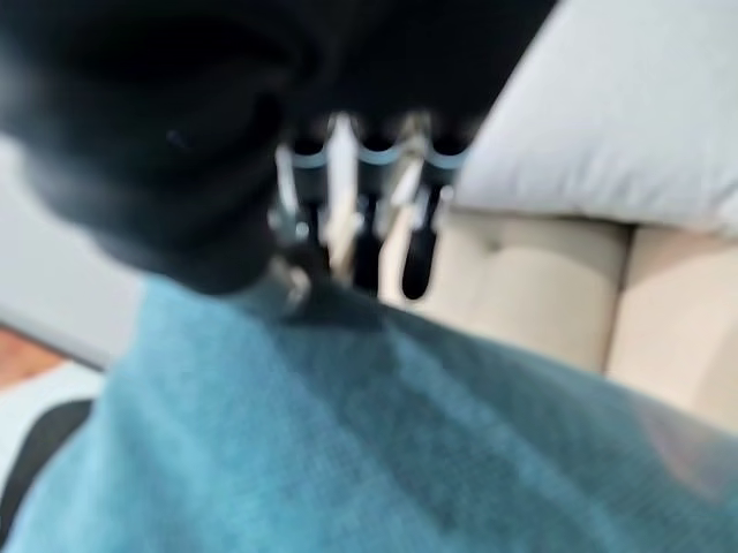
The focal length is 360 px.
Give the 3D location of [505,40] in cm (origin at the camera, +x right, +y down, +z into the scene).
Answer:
(2.6, -4.2, 6.1)

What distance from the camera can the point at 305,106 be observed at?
0.064m

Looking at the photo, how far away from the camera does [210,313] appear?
9.4cm

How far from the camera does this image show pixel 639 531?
73mm

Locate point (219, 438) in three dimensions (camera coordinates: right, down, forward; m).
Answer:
(-0.029, 0.032, 0.080)

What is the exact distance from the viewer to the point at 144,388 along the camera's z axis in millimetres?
89

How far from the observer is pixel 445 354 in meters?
0.086

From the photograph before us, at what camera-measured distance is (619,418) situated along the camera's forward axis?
86 millimetres

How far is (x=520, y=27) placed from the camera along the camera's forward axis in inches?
2.31

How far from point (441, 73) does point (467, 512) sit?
0.084m

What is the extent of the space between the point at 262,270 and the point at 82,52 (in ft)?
0.140

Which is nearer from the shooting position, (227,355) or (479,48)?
(479,48)

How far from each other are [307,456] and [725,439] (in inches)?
4.06

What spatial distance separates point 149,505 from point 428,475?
6.0 cm

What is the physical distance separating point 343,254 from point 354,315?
5.1 centimetres

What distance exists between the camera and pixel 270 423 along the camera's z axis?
80mm

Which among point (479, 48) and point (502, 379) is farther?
point (502, 379)

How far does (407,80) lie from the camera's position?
0.216 feet

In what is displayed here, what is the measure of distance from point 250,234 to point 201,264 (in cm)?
1.0

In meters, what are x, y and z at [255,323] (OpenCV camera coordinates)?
(-0.024, 0.007, 0.090)

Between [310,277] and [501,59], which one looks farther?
[310,277]
